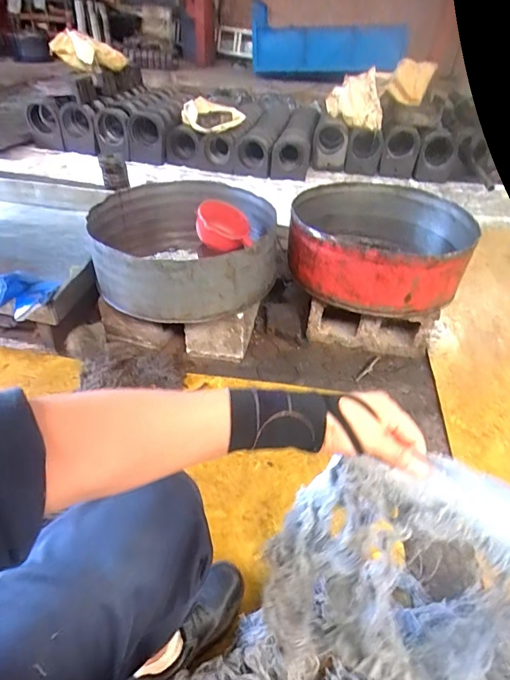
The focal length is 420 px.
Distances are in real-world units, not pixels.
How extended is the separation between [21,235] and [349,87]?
6.397 feet

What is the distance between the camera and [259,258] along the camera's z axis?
1.148m

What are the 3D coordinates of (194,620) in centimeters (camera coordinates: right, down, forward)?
(-9.8, 45.2, 68.0)

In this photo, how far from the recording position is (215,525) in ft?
2.962

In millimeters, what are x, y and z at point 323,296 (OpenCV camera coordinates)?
(197, -125, 1208)

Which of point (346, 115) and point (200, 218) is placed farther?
point (346, 115)

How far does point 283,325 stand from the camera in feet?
4.358

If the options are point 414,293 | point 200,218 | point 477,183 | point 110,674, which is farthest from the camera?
point 477,183

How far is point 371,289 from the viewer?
1.130 m

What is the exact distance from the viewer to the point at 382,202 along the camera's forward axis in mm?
1427

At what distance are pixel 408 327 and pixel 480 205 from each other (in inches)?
55.28

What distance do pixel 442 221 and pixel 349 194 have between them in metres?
0.321

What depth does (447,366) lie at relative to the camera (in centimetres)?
128.5

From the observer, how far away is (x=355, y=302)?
1.161 m

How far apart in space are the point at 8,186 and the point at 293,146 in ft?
4.839

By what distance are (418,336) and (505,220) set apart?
4.292ft

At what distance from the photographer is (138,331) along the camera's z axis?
127.0 centimetres

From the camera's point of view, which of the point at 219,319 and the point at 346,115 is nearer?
the point at 219,319

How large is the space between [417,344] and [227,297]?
2.009ft

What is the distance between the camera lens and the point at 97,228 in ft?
4.526

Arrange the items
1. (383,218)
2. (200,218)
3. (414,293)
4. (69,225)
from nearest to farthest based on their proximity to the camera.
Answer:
(414,293) → (200,218) → (383,218) → (69,225)

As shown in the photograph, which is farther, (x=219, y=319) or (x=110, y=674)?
(x=219, y=319)

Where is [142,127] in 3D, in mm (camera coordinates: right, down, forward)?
(-669, -1262, 2508)
